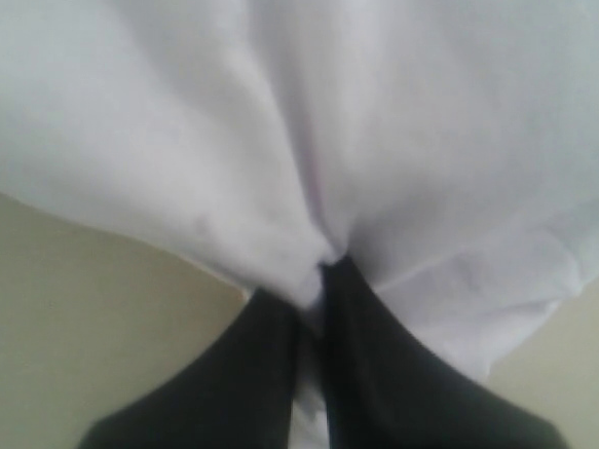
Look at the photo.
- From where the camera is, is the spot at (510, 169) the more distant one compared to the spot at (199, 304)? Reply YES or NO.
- YES
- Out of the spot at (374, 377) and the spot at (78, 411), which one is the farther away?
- the spot at (78, 411)
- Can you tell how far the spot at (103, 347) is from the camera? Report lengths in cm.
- 11.6 cm
